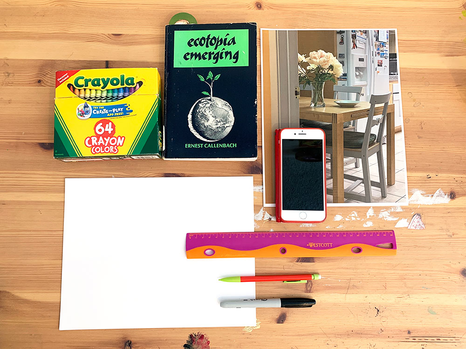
How far off is the box of crayons at column 107, row 114 from the orange and purple ruler at column 290, row 243? A rough figure will do.

316 millimetres

Range to the blank paper? A rough figure will do.

586 millimetres

Give the 3D distance separating the book cover at column 211, row 92 and the blank paper at column 152, row 252. A rough figure will do.

246 millimetres

For this image, determine the depth of the orange and purple ruler. A rough figure will do.

586 millimetres

